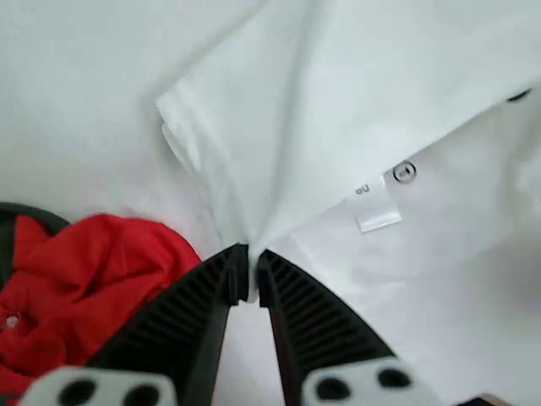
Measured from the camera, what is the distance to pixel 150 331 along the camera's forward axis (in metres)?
0.090

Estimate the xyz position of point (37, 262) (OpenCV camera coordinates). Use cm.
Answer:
(-12.9, 3.3, 21.2)

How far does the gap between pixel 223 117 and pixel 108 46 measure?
74mm

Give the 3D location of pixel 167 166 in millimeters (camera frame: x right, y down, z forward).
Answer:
(-60, -22, 223)

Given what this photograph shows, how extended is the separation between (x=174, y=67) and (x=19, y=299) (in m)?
0.161

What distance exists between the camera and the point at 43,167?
22.9 centimetres

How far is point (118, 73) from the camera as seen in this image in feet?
0.688

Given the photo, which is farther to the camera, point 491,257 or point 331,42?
point 491,257

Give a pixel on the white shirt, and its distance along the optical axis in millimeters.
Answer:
(338, 110), 194 millimeters

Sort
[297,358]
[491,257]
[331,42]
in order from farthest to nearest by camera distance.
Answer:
1. [491,257]
2. [331,42]
3. [297,358]

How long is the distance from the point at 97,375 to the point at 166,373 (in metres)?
0.013

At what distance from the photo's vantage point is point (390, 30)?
0.193 m

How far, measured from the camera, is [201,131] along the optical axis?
202 mm

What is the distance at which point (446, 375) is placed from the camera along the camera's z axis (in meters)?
0.256

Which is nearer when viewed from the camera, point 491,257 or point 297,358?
point 297,358

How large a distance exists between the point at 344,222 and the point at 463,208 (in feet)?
0.223

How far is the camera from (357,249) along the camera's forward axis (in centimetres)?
23.2

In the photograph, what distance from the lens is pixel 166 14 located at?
0.199m
